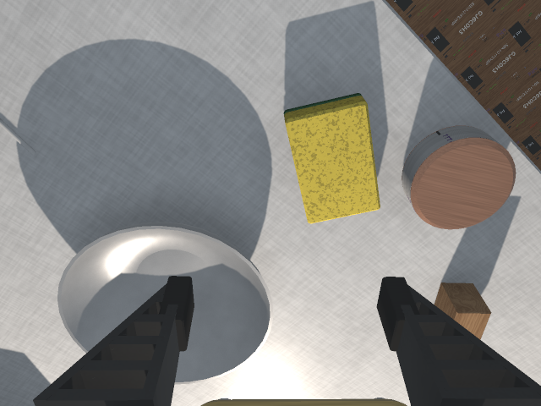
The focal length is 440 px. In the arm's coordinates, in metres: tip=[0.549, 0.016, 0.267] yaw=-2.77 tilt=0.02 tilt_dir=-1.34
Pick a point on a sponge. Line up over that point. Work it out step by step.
Sponge: pixel (334, 157)
Where the gripper would land: (270, 94)
Error right in the picture ≈ 0.052 m
Error up in the picture ≈ -0.044 m
Picture right, in the arm's axes = (cos(yaw), sin(yaw)) = (cos(-2.77), sin(-2.77)) = (-0.932, -0.363)
Picture up, in the arm's axes = (-sin(yaw), cos(yaw)) = (0.363, -0.932)
Move = error right * picture right + error up * picture up = 0.052 * (-0.932, -0.363) + (-0.044) * (0.363, -0.932) = (-0.064, 0.022) m
Goal = tip + move = (0.549, 0.016) + (-0.064, 0.022) = (0.485, 0.038) m
Distance to move = sqrt((-0.064)^2 + 0.022^2) = 0.068 m
Lined up before the move (within 0.02 m)? 0.068 >= 0.02, so no
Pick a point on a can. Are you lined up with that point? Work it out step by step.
Can: pixel (457, 177)
Where the gripper would land: (270, 94)
Error right in the picture ≈ 0.150 m
Error up in the picture ≈ -0.055 m
Picture right, in the arm's axes = (cos(yaw), sin(yaw)) = (cos(-2.77), sin(-2.77)) = (-0.932, -0.363)
Picture up, in the arm's axes = (-sin(yaw), cos(yaw)) = (0.363, -0.932)
Move = error right * picture right + error up * picture up = 0.150 * (-0.932, -0.363) + (-0.055) * (0.363, -0.932) = (-0.160, -0.003) m
Goal = tip + move = (0.549, 0.016) + (-0.160, -0.003) = (0.389, 0.013) m
Distance to move = sqrt((-0.160)^2 + (-0.003)^2) = 0.160 m
Lined up (within 0.02 m)? 0.160 >= 0.02, so no
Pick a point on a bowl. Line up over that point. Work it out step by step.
Bowl: pixel (145, 268)
Where the gripper would land: (270, 94)
Error right in the picture ≈ -0.119 m
Error up in the picture ≈ -0.173 m
Picture right, in the arm's axes = (cos(yaw), sin(yaw)) = (cos(-2.77), sin(-2.77)) = (-0.932, -0.363)
Picture up, in the arm's axes = (-sin(yaw), cos(yaw)) = (0.363, -0.932)
Move = error right * picture right + error up * picture up = -0.119 * (-0.932, -0.363) + (-0.173) * (0.363, -0.932) = (0.048, 0.204) m
Goal = tip + move = (0.549, 0.016) + (0.048, 0.204) = (0.597, 0.220) m
Distance to move = sqrt(0.048^2 + 0.204^2) = 0.210 m
Lined up before the move (within 0.02 m)? 0.210 >= 0.02, so no
